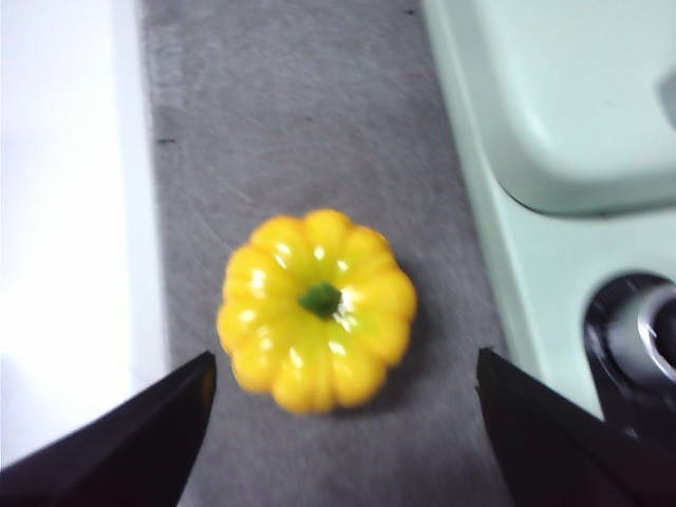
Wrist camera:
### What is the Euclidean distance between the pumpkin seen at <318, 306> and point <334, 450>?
0.080m

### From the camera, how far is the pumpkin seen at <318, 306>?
0.171m

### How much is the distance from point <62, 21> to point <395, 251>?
0.229m

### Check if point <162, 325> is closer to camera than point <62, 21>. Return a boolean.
True

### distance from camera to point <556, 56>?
0.170m

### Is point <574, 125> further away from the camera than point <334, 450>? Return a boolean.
False

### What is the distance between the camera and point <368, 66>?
0.271m

